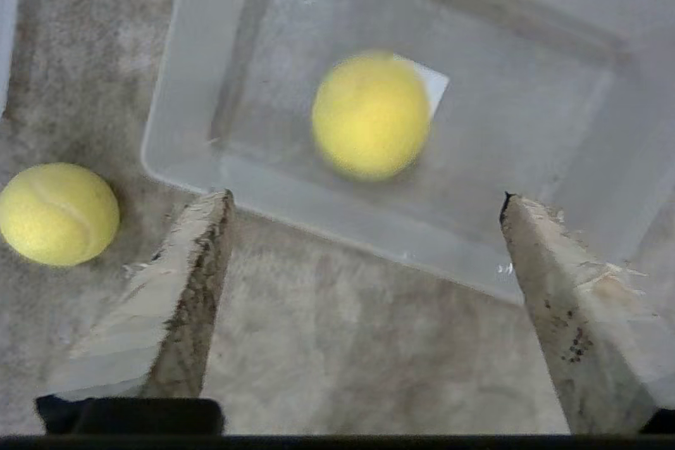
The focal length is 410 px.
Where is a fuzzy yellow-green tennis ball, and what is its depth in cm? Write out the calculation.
Pixel: (58, 207)
Edges: (57, 163), (57, 265)
Size in the image = 265 − 163 = 102 px
Real size ≈ 6.6 cm
Distance = focal length × real size / size in the image = 410 × 6.6 / 102 = 26.5 cm
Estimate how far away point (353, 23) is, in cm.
27.6
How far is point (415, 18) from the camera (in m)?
0.276
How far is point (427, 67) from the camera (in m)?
0.283
